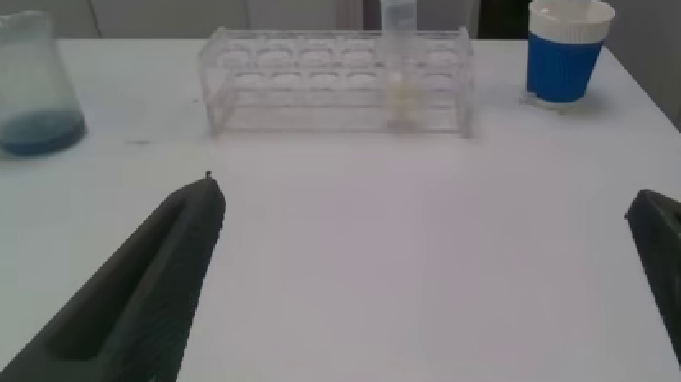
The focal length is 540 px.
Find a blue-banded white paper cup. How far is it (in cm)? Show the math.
Pixel: (570, 20)
Edge pixels: (529, 29), (598, 55)
Size in the image = sqrt((598 - 529)^2 + (55 - 29)^2) = 74 px
Real size ≈ 7.0 cm
Distance = focal length * real size / size in the image = 540 * 7.0 / 74 = 51.1 cm
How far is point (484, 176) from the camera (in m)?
0.436
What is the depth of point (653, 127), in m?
0.499
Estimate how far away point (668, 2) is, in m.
1.443
